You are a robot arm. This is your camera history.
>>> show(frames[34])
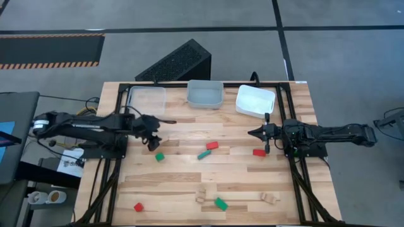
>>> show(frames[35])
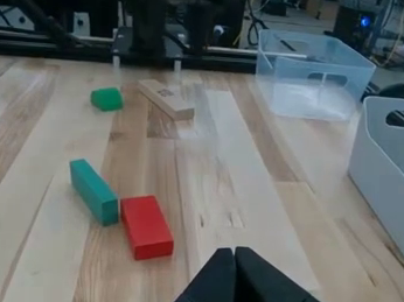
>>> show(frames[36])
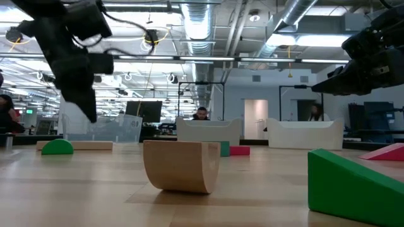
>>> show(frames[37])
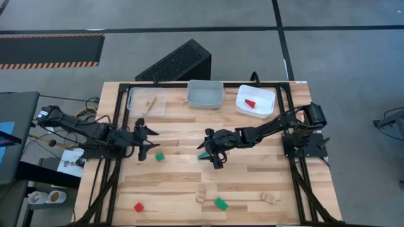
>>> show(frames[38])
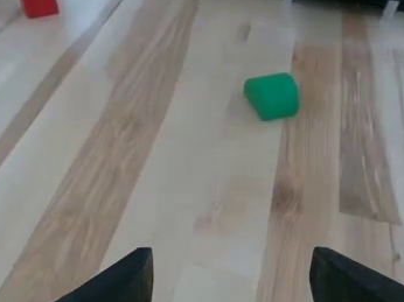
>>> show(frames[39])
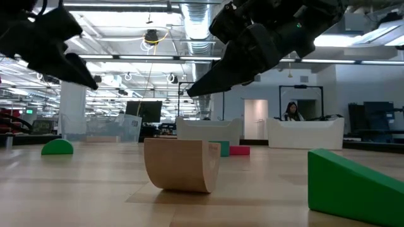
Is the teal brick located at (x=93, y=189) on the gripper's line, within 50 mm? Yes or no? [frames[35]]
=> No
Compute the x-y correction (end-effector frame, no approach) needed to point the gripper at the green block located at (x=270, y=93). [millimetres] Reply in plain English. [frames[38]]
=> Needs 45 mm right and 31 mm up to point at the green block located at (x=270, y=93).
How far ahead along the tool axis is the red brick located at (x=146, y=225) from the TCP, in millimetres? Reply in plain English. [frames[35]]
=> Looks like 174 mm.
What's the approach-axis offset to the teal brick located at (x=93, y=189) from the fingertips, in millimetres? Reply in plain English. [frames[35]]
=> The teal brick located at (x=93, y=189): 200 mm.
